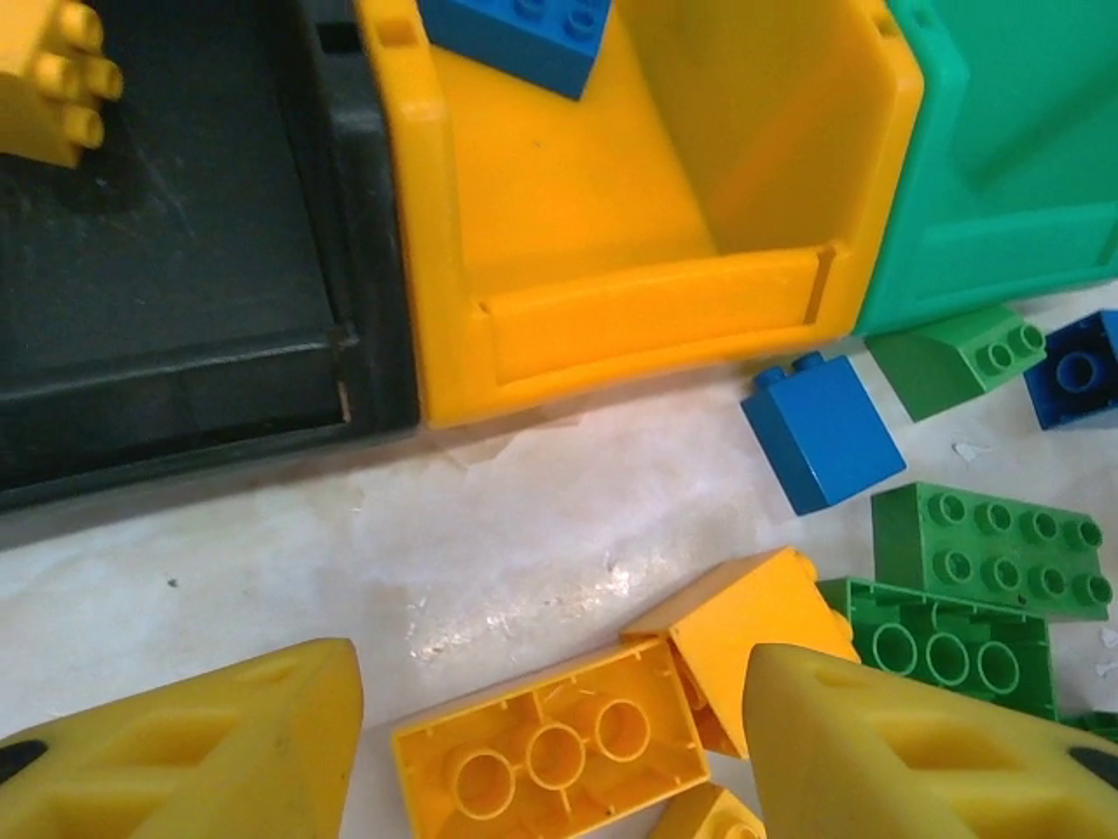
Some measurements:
The camera is separated from the blue brick at pixel (821, 429) by 19.7 cm.
The camera is separated from the upside-down yellow lego at pixel (526, 769) by 14.4 cm.
The camera is separated from the blue lego at pixel (516, 35) by 20.9 cm.
